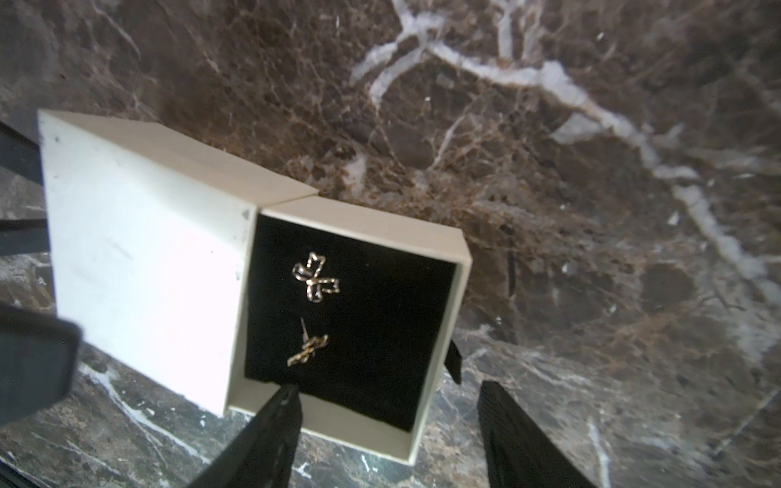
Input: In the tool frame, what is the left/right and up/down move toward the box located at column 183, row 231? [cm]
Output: left by 6.3 centimeters; up by 5.4 centimeters
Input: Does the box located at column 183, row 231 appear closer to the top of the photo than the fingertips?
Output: yes
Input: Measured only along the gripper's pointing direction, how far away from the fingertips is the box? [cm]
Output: 1.2 centimeters
